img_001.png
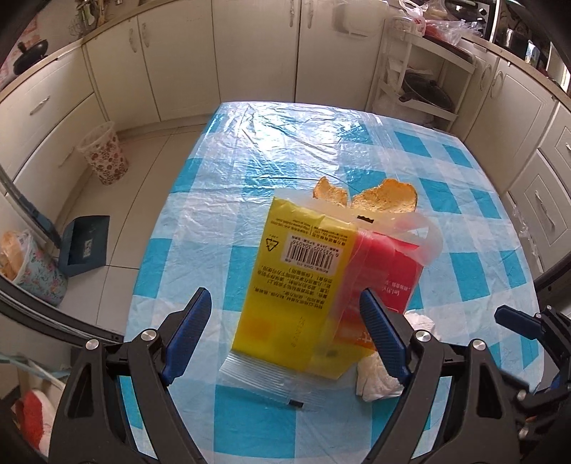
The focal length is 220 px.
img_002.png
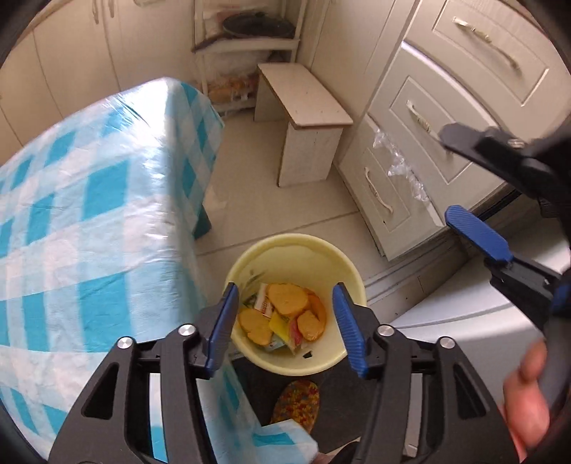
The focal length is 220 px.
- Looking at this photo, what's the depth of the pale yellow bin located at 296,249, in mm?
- 363 mm
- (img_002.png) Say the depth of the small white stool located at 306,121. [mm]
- 476 mm
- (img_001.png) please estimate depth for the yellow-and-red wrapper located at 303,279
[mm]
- 116 mm
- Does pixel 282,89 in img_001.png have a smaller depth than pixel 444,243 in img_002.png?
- no
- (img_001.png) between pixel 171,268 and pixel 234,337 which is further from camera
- pixel 171,268
